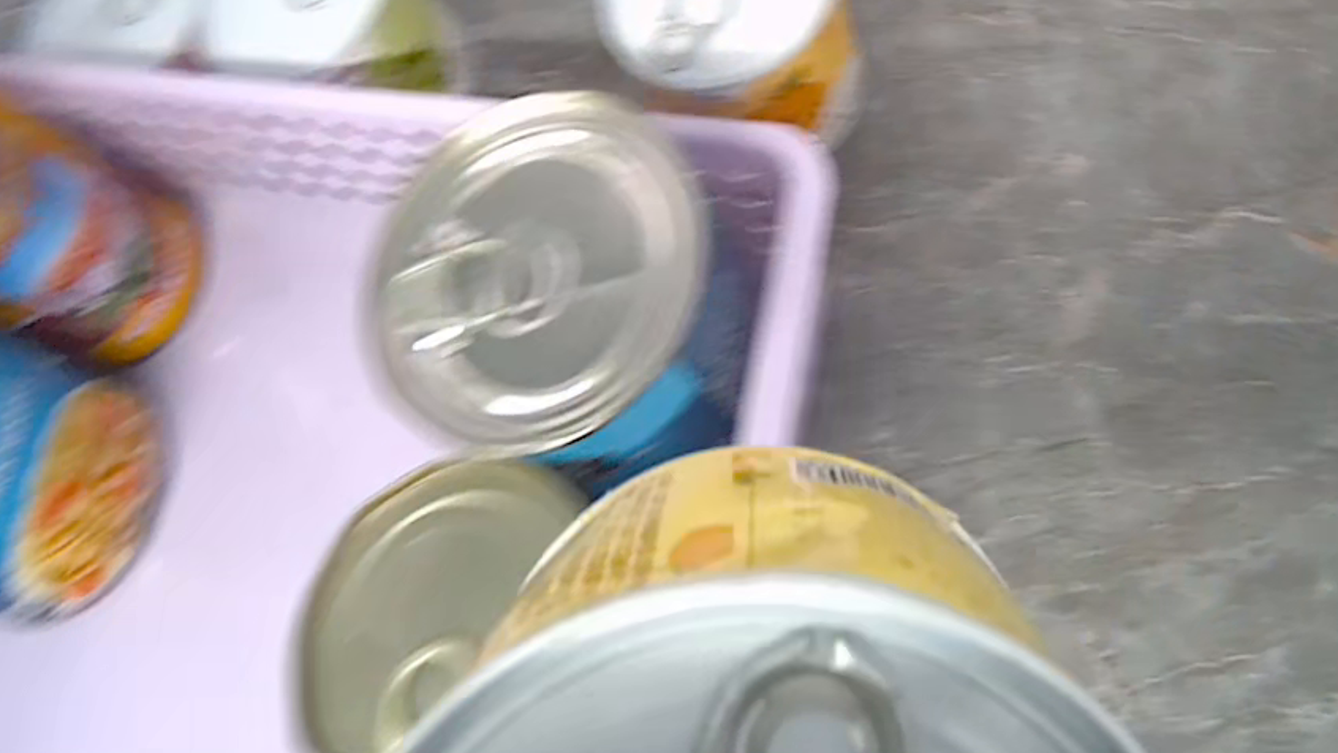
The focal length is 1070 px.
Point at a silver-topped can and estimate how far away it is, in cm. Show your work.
Position in the image: (560, 302)
Edges: (380, 359), (715, 235)
Apparent span = √((715 - 380)² + (359 - 235)²) = 357 px
Actual span ≈ 8.3 cm
Distance from the camera = focal length × actual span / apparent span = 1070 × 8.3 / 357 = 24.9 cm
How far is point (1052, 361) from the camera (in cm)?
32.6
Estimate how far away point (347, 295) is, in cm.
38.7
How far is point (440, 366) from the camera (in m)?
0.244
